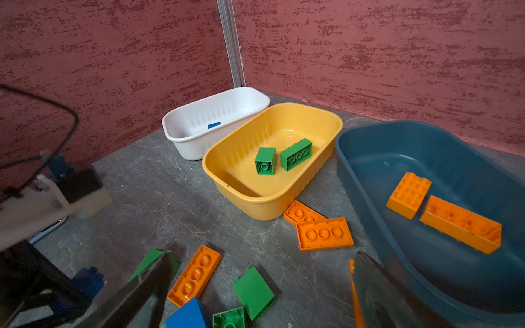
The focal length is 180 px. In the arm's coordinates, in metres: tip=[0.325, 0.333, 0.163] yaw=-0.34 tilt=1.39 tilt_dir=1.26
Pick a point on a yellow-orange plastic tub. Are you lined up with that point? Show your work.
Yellow-orange plastic tub: at (264, 208)
Where the gripper would land, going straight down: below the picture
Error right in the picture ≈ -0.006 m
Error up in the picture ≈ 0.112 m
Picture right, in the arm's axes = (cos(yaw), sin(yaw)) = (cos(-0.34), sin(-0.34)) = (0.943, -0.333)
Picture up, in the arm's axes = (-sin(yaw), cos(yaw)) = (0.333, 0.943)
Move = error right * picture right + error up * picture up = -0.006 * (0.943, -0.333) + 0.112 * (0.333, 0.943) = (0.032, 0.108) m
Goal = tip + move = (0.325, 0.333) + (0.032, 0.108) = (0.357, 0.441) m
Distance to move = sqrt(0.032^2 + 0.108^2) = 0.113 m
Lined up (within 0.02 m)? 0.113 >= 0.02, so no
